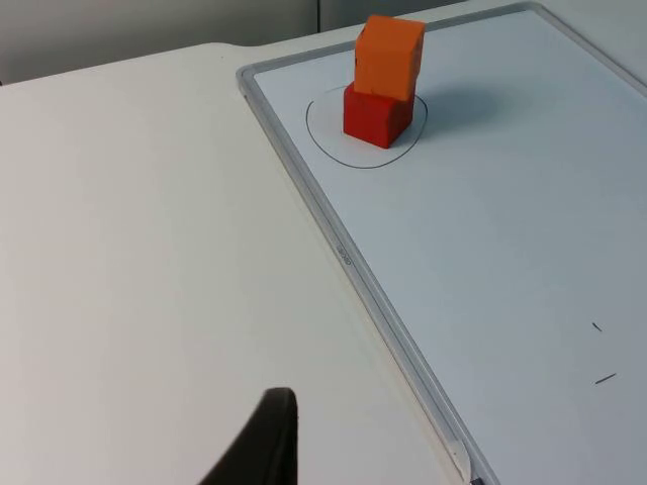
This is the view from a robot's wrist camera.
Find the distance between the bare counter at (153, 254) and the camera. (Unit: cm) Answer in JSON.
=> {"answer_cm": 51.7}
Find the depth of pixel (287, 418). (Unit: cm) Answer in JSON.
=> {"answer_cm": 9.9}
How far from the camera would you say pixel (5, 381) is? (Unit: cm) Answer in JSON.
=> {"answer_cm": 44.0}
